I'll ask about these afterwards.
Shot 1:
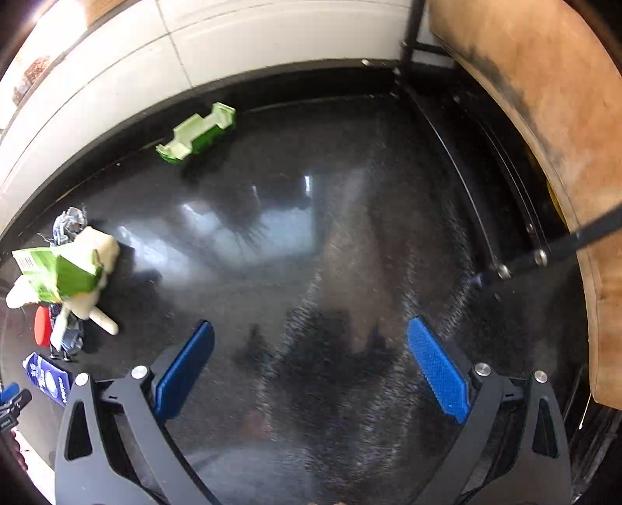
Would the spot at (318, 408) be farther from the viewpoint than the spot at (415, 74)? no
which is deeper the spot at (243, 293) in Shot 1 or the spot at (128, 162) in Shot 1 The spot at (128, 162) in Shot 1 is deeper.
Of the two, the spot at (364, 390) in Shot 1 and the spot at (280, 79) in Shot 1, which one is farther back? The spot at (280, 79) in Shot 1 sits farther back.
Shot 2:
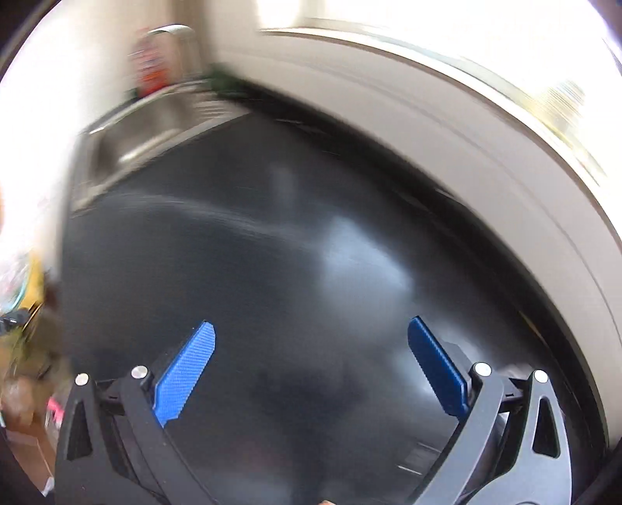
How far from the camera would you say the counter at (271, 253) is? Its depth is about 27cm.
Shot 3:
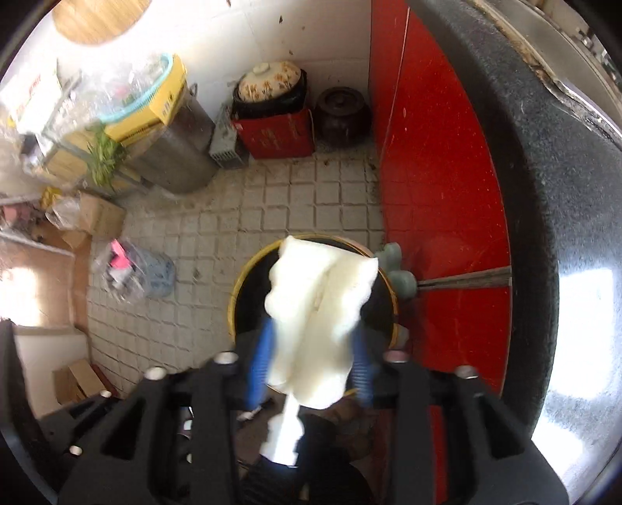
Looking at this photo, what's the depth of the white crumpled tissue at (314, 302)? Maybe 11cm.
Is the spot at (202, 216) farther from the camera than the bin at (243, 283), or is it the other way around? The spot at (202, 216) is further.
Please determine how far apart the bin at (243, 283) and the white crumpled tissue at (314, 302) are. It comes to 28cm.
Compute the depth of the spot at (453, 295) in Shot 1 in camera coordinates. Roughly 16cm.
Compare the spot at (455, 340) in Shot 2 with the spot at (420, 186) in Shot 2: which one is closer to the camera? The spot at (455, 340) in Shot 2 is nearer the lens.
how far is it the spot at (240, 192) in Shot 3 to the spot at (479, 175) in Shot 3 approx 95cm
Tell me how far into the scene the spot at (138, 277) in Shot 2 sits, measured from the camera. 24cm or so.
